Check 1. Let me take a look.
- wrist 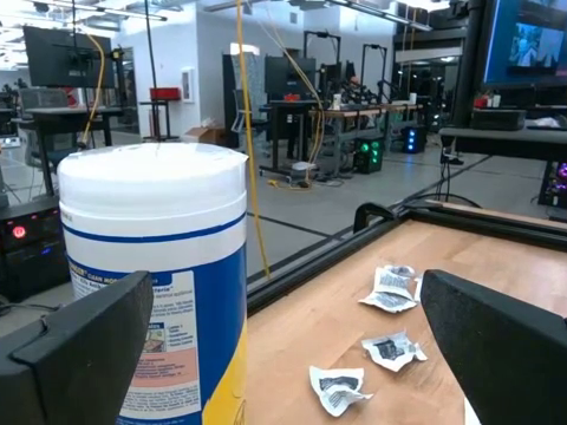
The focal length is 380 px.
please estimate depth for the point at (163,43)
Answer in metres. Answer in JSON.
{"result_m": 5.72}

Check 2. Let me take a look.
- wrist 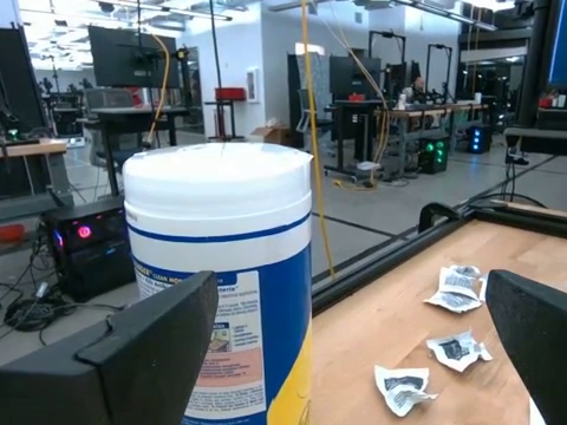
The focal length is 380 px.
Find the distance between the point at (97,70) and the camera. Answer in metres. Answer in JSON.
{"result_m": 2.11}

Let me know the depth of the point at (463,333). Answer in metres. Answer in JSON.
{"result_m": 0.39}

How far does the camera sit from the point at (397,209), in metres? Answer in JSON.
{"result_m": 3.43}

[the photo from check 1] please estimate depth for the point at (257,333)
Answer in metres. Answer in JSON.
{"result_m": 0.40}

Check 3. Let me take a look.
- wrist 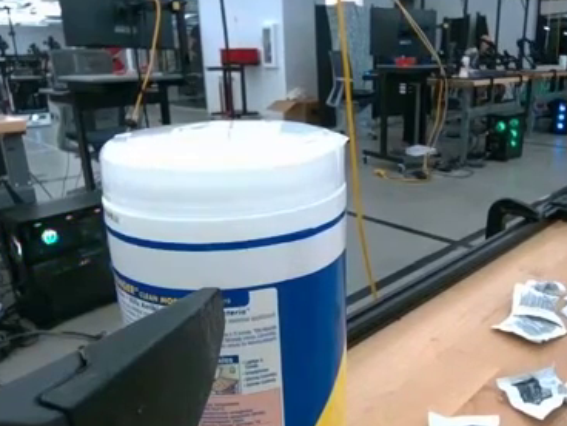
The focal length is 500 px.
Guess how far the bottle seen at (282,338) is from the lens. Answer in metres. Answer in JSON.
{"result_m": 0.20}

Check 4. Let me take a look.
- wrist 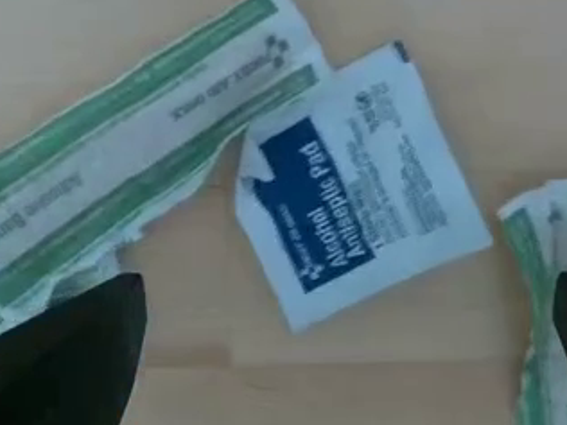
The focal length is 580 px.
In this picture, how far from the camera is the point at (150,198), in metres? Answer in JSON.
{"result_m": 0.12}

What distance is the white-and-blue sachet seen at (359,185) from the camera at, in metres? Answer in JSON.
{"result_m": 0.13}

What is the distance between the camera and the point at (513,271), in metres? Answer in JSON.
{"result_m": 0.14}

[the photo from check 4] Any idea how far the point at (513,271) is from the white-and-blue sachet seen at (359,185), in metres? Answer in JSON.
{"result_m": 0.04}

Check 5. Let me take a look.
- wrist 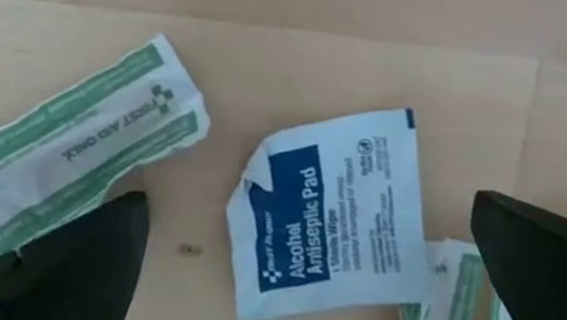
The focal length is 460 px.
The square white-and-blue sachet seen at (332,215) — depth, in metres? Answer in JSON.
{"result_m": 0.12}

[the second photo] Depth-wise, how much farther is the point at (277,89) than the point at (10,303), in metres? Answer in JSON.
{"result_m": 4.09}

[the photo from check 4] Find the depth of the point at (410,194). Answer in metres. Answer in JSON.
{"result_m": 0.13}

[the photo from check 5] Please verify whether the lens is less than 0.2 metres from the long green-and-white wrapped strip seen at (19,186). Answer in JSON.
{"result": true}

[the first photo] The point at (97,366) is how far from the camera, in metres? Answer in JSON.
{"result_m": 0.07}

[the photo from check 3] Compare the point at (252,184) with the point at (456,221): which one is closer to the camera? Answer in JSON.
{"result": "point at (252,184)"}

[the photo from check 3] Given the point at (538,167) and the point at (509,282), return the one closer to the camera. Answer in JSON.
{"result": "point at (509,282)"}

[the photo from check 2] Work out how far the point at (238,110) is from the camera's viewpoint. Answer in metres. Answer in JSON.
{"result_m": 6.26}

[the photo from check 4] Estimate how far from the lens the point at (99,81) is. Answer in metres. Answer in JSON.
{"result_m": 0.12}

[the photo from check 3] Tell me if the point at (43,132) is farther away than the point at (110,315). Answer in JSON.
{"result": true}

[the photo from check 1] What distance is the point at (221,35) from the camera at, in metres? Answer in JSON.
{"result_m": 5.91}

